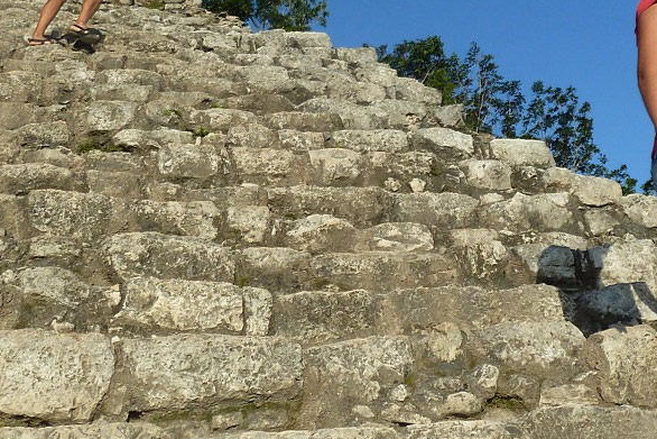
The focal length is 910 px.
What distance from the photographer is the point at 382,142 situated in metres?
5.38

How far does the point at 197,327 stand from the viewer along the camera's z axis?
3.18m

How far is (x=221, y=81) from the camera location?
20.8 feet

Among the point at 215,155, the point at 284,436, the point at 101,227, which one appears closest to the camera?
the point at 284,436

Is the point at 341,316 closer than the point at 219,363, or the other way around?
the point at 219,363

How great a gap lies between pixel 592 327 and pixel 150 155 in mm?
2376

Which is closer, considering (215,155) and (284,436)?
(284,436)

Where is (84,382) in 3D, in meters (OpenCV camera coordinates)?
(-0.71, 0.48, 2.70)

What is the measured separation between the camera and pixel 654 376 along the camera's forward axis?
9.91 feet

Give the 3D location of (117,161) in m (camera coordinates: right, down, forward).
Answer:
(-1.06, -0.29, 4.59)

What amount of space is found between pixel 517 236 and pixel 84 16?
4375 mm

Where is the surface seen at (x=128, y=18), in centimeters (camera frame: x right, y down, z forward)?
(-207, -208, 948)

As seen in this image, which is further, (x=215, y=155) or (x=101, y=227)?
(x=215, y=155)

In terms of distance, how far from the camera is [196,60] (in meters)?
7.13

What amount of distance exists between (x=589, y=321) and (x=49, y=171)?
2.48m

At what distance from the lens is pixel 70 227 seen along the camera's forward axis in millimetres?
3694

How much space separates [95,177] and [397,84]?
3.44 metres

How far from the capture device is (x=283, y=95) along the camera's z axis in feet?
20.3

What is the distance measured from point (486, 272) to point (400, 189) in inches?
41.8

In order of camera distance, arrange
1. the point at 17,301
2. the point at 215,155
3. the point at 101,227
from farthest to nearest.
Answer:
the point at 215,155
the point at 101,227
the point at 17,301

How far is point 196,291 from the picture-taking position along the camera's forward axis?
327cm

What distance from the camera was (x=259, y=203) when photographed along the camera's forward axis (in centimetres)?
433

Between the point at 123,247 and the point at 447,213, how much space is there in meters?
1.68
